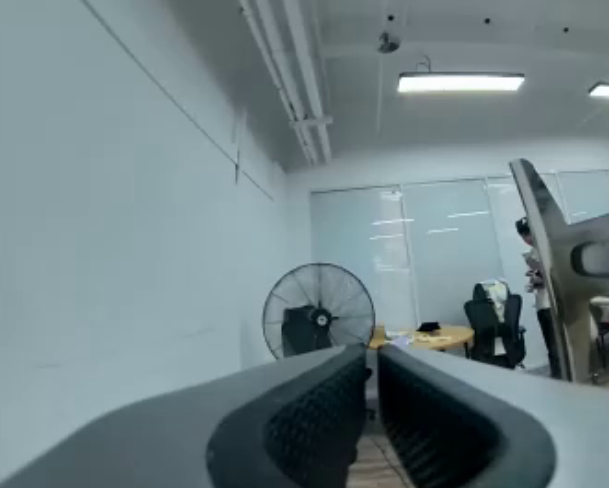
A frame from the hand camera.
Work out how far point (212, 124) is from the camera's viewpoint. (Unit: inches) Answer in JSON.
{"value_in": 70.3}

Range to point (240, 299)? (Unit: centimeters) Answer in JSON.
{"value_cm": 207.2}

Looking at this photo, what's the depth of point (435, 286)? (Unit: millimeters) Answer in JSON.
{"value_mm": 3085}

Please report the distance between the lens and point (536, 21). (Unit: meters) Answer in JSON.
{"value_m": 1.966}

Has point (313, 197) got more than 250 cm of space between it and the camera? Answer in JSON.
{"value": true}

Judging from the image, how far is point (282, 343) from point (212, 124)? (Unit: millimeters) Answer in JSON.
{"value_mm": 1558}

